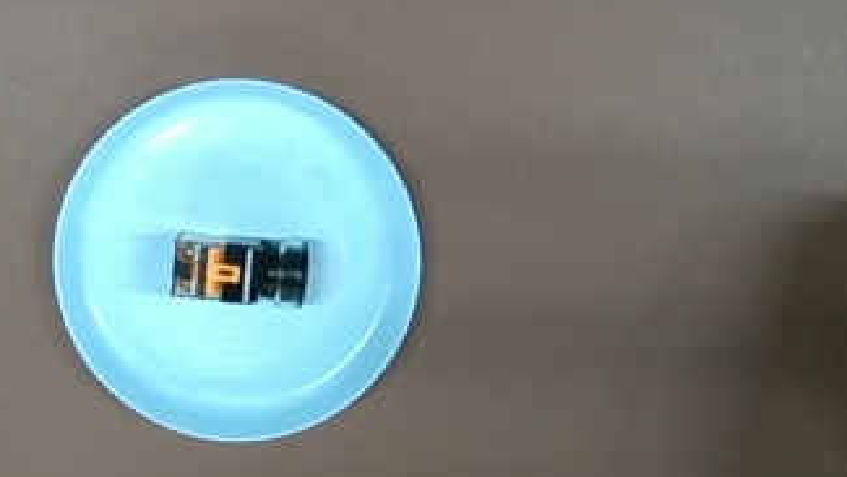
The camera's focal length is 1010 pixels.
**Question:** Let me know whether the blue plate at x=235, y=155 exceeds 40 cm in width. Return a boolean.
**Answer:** False

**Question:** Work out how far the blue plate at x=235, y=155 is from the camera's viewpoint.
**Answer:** Approx. 51.6 cm

